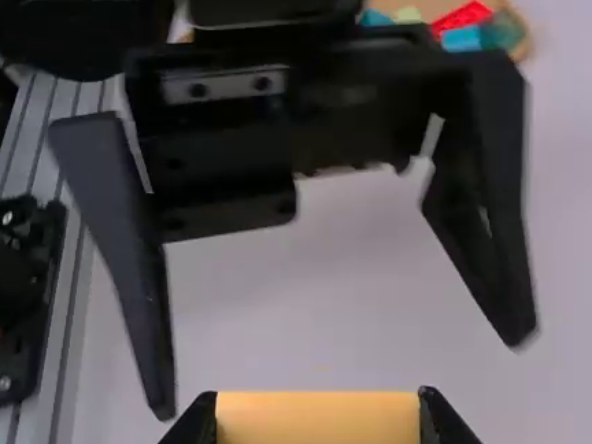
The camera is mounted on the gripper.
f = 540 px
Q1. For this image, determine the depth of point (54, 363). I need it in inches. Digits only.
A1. 17.3

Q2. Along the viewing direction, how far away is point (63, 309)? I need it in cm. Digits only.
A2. 47.1

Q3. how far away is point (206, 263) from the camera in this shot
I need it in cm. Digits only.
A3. 47.6

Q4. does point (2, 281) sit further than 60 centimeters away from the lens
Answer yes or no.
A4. no

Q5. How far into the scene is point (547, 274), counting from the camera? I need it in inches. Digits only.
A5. 14.2

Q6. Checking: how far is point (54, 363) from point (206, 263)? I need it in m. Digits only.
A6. 0.145

